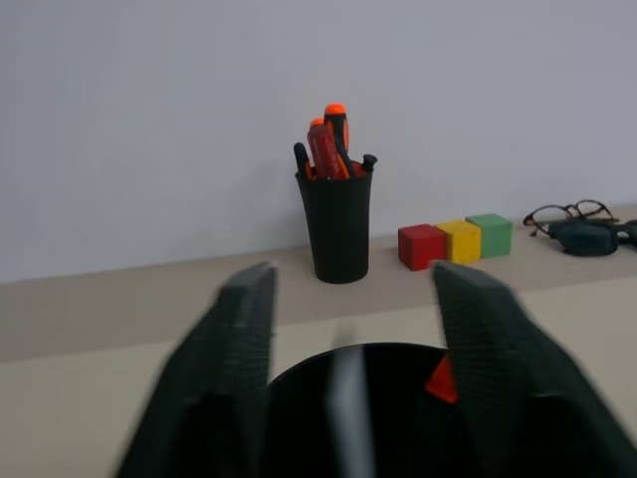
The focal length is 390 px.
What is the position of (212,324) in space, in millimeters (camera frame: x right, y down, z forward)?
(-19, 15, 71)

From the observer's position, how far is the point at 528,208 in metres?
0.58

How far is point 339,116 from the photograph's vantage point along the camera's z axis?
0.42 m

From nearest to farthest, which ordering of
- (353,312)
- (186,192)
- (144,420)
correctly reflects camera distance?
1. (144,420)
2. (353,312)
3. (186,192)

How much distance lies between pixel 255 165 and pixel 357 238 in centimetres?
17.3

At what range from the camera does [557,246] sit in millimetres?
489

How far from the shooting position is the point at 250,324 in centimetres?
7.4

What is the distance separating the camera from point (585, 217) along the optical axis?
53.3cm

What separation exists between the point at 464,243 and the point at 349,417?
0.36 meters

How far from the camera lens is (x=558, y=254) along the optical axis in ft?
1.53

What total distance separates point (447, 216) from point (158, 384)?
1.808 ft

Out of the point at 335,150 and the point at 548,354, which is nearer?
the point at 548,354

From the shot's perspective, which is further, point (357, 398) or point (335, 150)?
point (335, 150)

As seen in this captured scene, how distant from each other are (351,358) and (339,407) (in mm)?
19

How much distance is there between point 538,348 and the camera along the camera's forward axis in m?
0.07

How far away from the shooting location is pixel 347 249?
43.6 centimetres

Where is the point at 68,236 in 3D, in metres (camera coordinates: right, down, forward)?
(-0.326, -0.006, 0.509)

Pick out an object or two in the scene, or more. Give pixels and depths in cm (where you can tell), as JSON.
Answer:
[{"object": "pale blurred marker", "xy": [348, 412], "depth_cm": 14.4}, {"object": "plain white wall", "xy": [150, 100]}]
